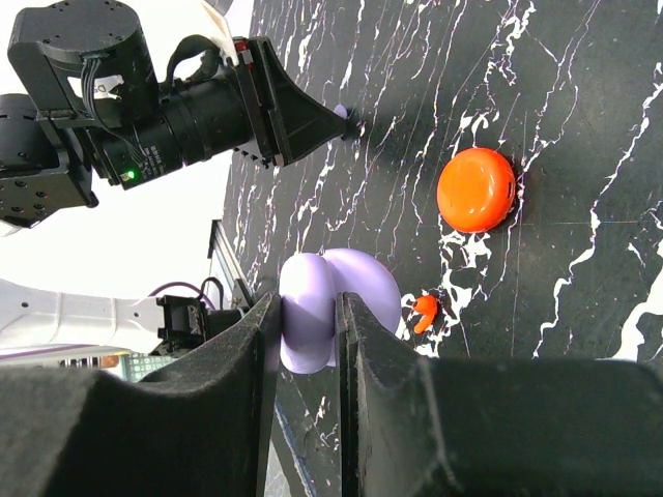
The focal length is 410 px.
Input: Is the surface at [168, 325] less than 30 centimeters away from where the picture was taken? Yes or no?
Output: no
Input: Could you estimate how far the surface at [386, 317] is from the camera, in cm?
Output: about 15.3 centimeters
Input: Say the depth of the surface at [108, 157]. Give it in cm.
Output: about 28.2 centimeters
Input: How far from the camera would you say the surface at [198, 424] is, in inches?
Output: about 2.0 inches
